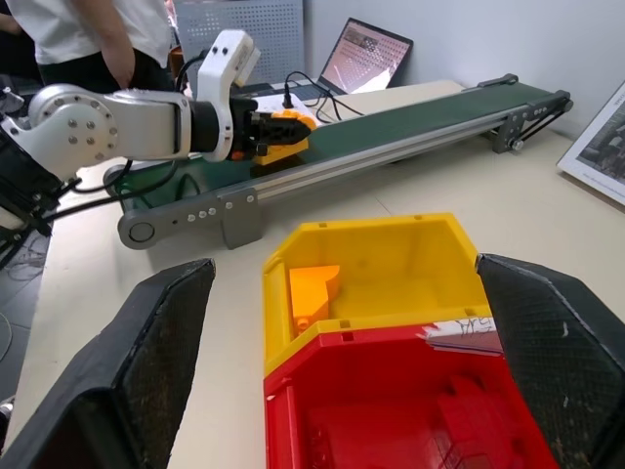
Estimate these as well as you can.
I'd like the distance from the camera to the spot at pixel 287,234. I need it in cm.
46.4 cm
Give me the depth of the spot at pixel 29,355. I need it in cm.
34.1 cm
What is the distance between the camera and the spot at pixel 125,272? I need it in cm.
41.5 cm
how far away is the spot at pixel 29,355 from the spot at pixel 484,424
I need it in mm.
376 mm
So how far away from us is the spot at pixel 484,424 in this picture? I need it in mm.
246 mm
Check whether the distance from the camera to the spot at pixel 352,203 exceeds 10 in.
yes
